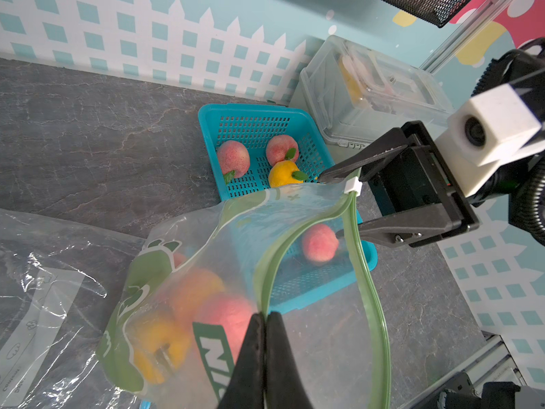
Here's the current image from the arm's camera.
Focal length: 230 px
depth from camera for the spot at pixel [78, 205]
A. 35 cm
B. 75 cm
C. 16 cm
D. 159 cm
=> A.
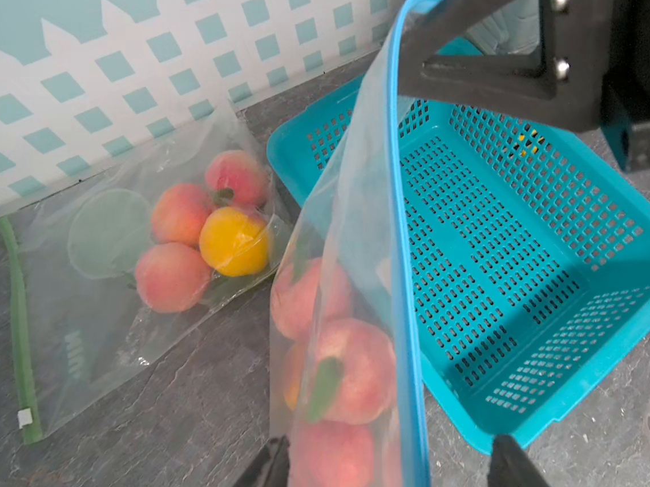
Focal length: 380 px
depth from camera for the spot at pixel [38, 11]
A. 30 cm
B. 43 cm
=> B.
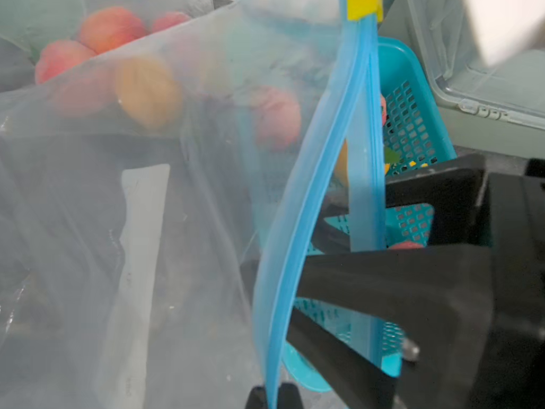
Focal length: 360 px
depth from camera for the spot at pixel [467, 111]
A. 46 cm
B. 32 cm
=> A.
